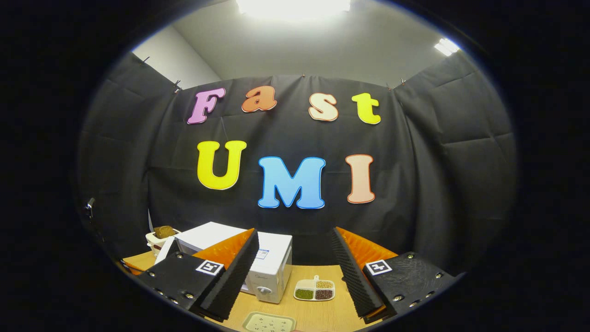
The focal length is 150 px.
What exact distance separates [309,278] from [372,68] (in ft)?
8.667

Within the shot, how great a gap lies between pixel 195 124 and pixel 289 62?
1.738m

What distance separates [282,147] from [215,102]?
622 millimetres

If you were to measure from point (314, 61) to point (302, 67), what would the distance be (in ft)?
0.723

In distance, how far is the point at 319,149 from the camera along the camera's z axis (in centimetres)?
79.2

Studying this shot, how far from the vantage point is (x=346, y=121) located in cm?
82.2

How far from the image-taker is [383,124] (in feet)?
2.622

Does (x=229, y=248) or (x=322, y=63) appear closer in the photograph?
(x=229, y=248)

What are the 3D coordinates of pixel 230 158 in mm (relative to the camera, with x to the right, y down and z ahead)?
(-359, -64, 765)

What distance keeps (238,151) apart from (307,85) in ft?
2.302

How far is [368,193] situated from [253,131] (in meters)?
0.762

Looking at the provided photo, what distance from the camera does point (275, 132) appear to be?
0.802m

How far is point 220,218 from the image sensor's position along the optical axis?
715 mm

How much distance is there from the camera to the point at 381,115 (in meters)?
0.811

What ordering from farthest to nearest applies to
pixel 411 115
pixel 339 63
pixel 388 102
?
pixel 339 63 → pixel 388 102 → pixel 411 115

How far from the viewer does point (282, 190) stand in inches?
29.46

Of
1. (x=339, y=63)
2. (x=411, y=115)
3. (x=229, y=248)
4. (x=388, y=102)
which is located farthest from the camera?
(x=339, y=63)

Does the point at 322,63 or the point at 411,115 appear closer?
the point at 411,115

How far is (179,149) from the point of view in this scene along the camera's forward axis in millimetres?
756

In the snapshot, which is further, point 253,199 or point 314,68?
point 314,68

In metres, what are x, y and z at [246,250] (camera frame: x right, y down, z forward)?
(-0.041, 0.078, 0.103)

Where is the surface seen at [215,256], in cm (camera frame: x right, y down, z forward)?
(-6.0, 7.4, 8.1)

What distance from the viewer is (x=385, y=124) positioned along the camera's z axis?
796 mm
